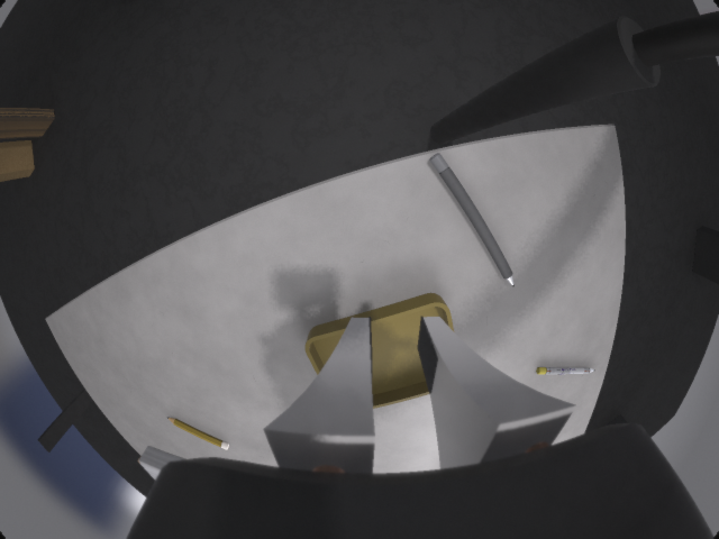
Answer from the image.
How much further along its pointing direction must the tool tip go to reach the level of point 493,361? Measure in inches. Leave out the unit.
=> 4.6
How much further along its pointing direction must the tool tip go to reach the level of the pen at 564,371? Measure in inches. Leave out the unit.
=> 4.3
How much further along its pointing direction must the tool tip go to reach the level of the pencil at 199,434? Measure in inches. Leave out the unit.
=> 3.9
How much further along its pointing direction must the tool tip go to reach the level of the tray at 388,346? Measure in inches. Leave out the unit.
=> 4.4
How much further along its pointing direction must the tool tip go to reach the level of the pen at 472,215? Measure in inches. Leave out the unit.
=> 4.3
How much further along its pointing direction must the tool tip go to reach the level of point 543,199? Measure in inches. Leave out the unit.
=> 4.7
